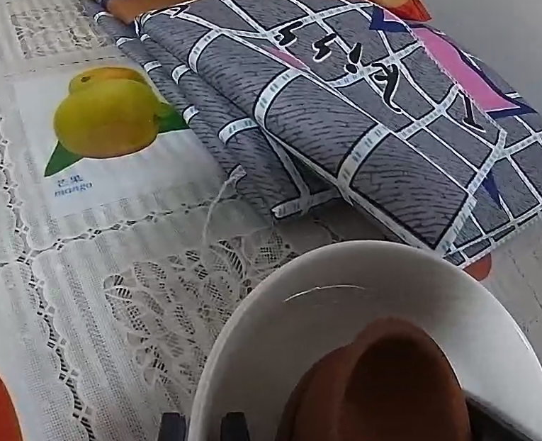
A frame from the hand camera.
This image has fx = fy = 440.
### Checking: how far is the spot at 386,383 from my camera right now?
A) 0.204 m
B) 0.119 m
B

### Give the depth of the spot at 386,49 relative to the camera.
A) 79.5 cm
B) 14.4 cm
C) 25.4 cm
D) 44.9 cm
C

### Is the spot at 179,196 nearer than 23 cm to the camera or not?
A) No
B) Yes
B

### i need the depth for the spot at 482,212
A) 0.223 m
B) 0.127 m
A

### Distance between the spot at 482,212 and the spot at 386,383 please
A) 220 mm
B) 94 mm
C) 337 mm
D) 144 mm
D

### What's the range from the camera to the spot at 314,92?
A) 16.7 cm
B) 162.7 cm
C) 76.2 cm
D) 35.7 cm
A

